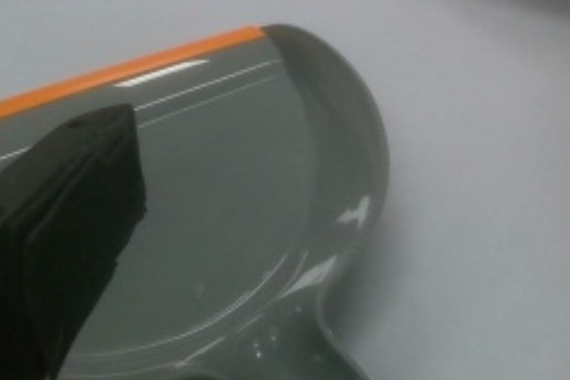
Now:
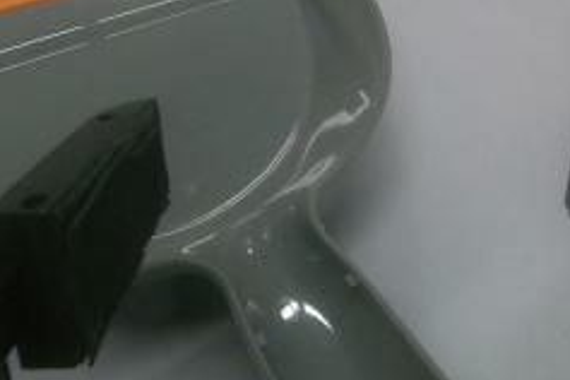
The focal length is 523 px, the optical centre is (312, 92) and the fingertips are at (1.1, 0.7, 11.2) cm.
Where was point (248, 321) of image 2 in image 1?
out of view
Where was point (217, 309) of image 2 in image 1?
out of view
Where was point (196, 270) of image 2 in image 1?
[203, 377]
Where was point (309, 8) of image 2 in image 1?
[308, 96]
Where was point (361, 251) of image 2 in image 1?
[365, 351]
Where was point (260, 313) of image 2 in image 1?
out of view
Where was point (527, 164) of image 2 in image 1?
[530, 244]
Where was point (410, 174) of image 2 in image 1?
[412, 266]
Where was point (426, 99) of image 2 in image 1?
[425, 187]
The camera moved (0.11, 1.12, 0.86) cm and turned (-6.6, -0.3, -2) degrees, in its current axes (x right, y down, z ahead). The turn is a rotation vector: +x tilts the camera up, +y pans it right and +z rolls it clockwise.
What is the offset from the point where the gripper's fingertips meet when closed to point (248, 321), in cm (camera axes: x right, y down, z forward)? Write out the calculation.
Match in image 1: out of view, so can't triangulate
Depth ≈ 12.9 cm
Right of the camera = (x − centre x) × depth ÷ focal length = (248 − 312) × 12.9 ÷ 523 = -1.6 cm
Down from the camera = (y − centre y) × depth ÷ focal length = (321 − 92) × 12.9 ÷ 523 = 5.6 cm
Offset = (right, down, depth) − fingertips = (-1.6, 5.6, 12.9) − (1.1, 0.7, 11.2) = (-2.7, 4.9, 1.7) cm
Between the fingers? no
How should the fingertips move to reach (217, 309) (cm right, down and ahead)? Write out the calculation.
Match in image 1: out of view, so can't triangulate
Depth ≈ 13.3 cm
Right of the camera = (x − centre x) × depth ÷ focal length = (217 − 312) × 13.3 ÷ 523 = -2.4 cm
Down from the camera = (y − centre y) × depth ÷ focal length = (309 − 92) × 13.3 ÷ 523 = 5.5 cm
Offset = (right, down, depth) − fingertips = (-2.4, 5.5, 13.3) − (1.1, 0.7, 11.2) = (-3.5, 4.8, 2.1) cm
Between the fingers? no
